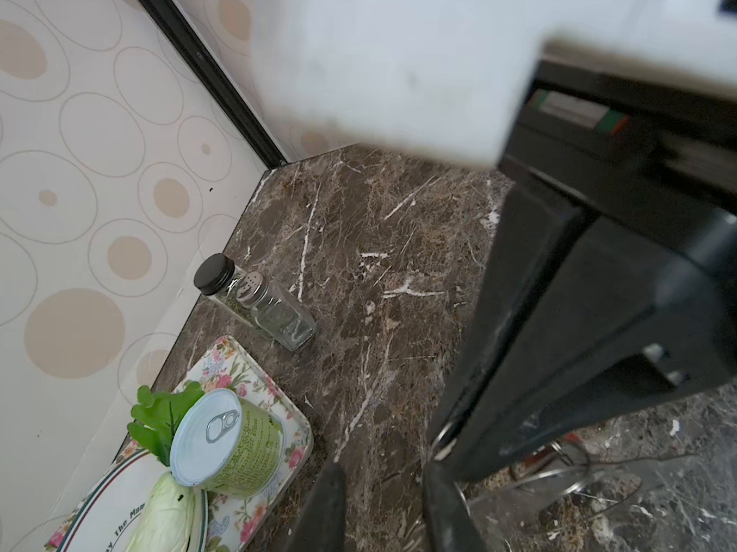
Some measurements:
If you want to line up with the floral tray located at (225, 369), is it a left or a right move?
Left

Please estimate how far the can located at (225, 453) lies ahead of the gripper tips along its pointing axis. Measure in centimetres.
14.3 centimetres

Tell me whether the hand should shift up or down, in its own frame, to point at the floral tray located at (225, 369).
Down

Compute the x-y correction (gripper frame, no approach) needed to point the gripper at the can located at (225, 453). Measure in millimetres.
124 millimetres to the left and 164 millimetres down

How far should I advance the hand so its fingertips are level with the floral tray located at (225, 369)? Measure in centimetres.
28.7 centimetres

